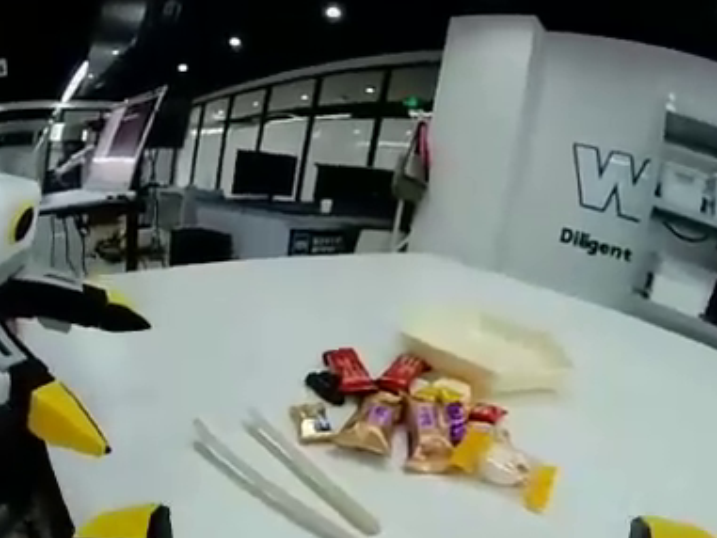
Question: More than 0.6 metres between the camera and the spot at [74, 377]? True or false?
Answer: False

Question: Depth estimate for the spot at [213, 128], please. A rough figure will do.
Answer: About 535 centimetres

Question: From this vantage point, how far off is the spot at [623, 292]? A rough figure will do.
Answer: About 225 centimetres

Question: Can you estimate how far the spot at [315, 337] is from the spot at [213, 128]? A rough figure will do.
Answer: About 576 centimetres

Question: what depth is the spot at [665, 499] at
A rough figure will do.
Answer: About 20 centimetres

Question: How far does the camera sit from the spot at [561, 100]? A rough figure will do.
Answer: About 243 centimetres

